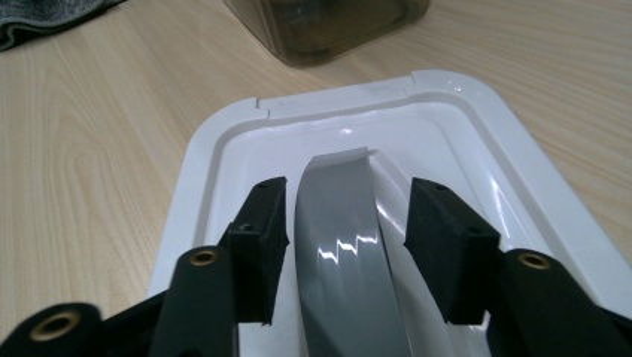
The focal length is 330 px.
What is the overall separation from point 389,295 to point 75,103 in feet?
0.873

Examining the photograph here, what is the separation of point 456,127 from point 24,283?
225mm

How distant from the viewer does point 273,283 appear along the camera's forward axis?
78mm

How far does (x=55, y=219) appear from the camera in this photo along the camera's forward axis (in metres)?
0.172

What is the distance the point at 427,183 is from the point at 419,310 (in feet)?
0.176

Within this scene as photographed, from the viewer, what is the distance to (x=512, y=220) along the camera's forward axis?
13.6cm

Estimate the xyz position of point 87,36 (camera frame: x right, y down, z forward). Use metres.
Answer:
(-0.221, -0.137, 0.310)

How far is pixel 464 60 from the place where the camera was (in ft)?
0.679

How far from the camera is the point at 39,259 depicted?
157mm

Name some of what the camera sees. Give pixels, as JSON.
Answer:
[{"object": "grey arched handle", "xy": [343, 246]}]

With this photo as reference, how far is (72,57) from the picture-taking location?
288 mm

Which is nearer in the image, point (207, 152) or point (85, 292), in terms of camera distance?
point (85, 292)

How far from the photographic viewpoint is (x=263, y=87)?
0.219m

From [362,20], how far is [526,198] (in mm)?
150

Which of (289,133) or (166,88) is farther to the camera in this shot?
(166,88)

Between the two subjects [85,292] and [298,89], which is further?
[298,89]

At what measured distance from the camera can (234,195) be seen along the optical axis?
16.5 cm

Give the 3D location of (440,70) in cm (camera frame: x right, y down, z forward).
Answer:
(7.6, -6.6, 19.7)
